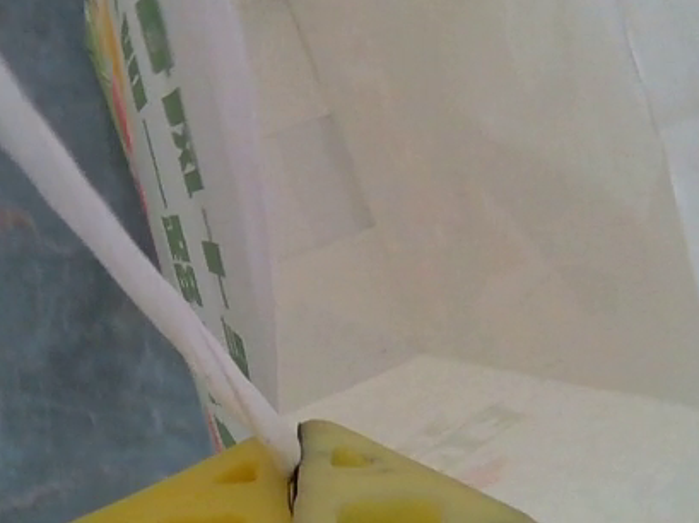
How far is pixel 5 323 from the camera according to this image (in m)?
0.312

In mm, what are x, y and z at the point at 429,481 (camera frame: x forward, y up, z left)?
(76, -24, -9)

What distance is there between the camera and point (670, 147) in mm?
165

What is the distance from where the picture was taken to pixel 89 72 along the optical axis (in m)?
0.323

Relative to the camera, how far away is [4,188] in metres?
0.311

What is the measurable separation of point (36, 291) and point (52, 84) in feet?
0.335

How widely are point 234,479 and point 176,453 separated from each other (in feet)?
0.929

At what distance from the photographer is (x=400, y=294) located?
1.006 ft

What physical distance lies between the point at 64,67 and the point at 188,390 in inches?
6.86

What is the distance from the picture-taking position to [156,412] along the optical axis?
337 millimetres

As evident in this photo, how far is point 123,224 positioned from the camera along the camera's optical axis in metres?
0.329

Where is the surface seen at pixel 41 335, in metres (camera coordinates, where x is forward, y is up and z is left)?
(0.318, -0.036, 0.149)

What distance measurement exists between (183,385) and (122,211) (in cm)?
9.4

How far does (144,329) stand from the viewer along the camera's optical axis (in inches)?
13.14

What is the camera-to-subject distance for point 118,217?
328mm

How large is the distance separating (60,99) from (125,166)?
0.045 meters

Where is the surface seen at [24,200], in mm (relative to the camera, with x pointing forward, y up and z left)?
(314, 29, 158)
